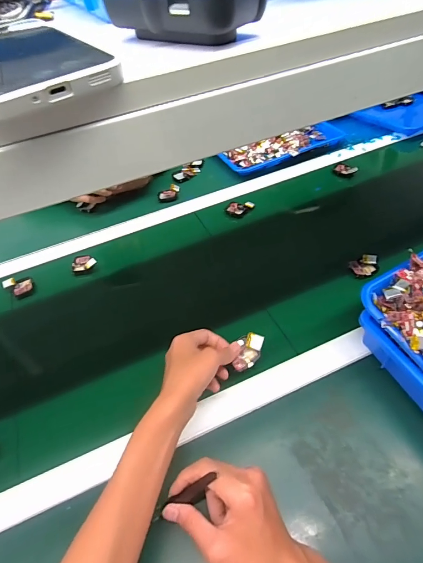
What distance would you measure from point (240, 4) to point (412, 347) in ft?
1.327

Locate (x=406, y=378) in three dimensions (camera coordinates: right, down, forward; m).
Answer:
(0.242, 0.118, 0.449)

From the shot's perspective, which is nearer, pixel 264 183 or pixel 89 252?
pixel 89 252

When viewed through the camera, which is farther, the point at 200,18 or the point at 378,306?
the point at 378,306

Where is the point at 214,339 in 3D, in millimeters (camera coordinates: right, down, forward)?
(3, 78, 487)

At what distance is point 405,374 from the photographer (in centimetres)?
44.7

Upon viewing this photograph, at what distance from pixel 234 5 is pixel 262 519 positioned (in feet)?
1.321

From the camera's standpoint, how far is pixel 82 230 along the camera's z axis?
0.799 metres

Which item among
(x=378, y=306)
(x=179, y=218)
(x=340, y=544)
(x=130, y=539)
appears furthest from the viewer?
(x=179, y=218)

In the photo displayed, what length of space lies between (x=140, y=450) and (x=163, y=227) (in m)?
0.478

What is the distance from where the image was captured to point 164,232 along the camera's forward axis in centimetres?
71.6

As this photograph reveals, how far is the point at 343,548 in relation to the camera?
38.6 cm

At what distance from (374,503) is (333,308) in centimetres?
26.2

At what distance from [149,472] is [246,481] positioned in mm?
95

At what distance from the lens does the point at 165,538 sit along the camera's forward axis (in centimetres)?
41.8

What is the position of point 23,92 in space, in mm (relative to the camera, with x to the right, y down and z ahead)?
(-86, -87, 145)

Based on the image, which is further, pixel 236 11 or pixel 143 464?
pixel 143 464

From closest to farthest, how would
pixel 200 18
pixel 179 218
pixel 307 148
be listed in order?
pixel 200 18 → pixel 179 218 → pixel 307 148

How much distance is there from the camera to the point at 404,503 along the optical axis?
0.400m

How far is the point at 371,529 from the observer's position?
0.395m

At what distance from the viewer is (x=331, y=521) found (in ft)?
1.305

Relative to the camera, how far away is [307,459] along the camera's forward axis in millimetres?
432

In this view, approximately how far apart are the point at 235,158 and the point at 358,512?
73.2cm
